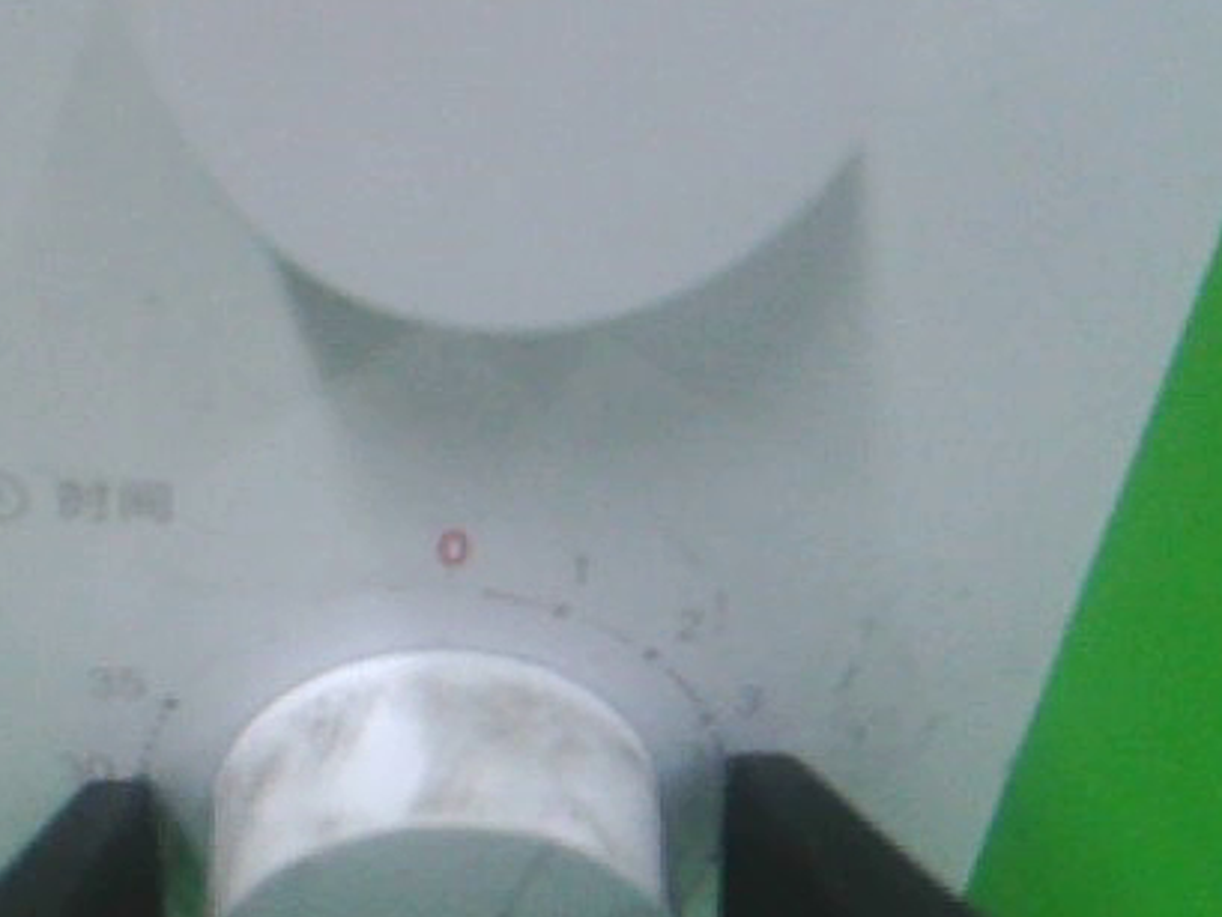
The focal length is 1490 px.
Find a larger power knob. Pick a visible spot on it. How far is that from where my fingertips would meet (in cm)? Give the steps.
Where the fingertips would meet: at (422, 865), depth ≈ 12.0 cm
Larger power knob: at (509, 58), depth ≈ 7.1 cm
Ahead = object depth − fingertip depth = 7.1 − 12.0 = -4.9 cm
Right of the fingertips ≈ 0.4 cm
Down from the fingertips ≈ -5.1 cm
Distance = √(ahead² + right² + down²) = √((-4.9)² + 0.4² + (-5.1)²) = 7.1 cm
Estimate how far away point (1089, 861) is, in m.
0.265
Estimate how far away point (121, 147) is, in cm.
9.0
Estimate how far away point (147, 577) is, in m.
0.109
